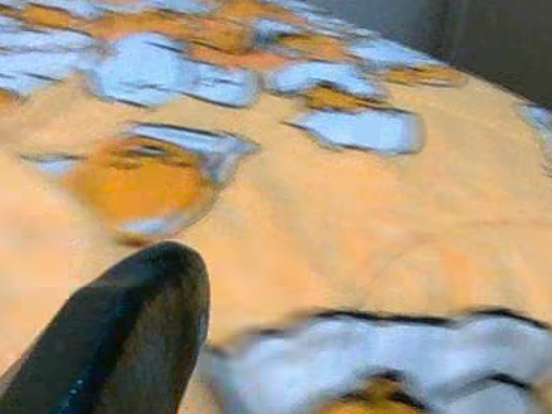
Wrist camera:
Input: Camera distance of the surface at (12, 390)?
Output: 6.7 centimeters
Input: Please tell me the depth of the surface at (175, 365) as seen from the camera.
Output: 9.3 centimeters
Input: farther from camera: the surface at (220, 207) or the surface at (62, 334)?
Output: the surface at (220, 207)
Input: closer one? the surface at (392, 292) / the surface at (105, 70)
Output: the surface at (392, 292)
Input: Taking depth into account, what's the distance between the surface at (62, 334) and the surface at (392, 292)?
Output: 31.0 centimeters
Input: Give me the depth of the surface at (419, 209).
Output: 43.9 centimeters
